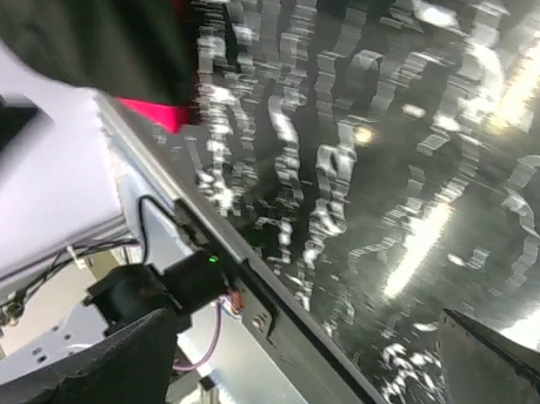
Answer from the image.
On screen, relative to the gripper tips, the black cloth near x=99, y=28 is higher.
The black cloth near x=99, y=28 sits 12.2 inches from the gripper's fingertips.
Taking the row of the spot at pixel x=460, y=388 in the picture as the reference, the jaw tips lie above it.
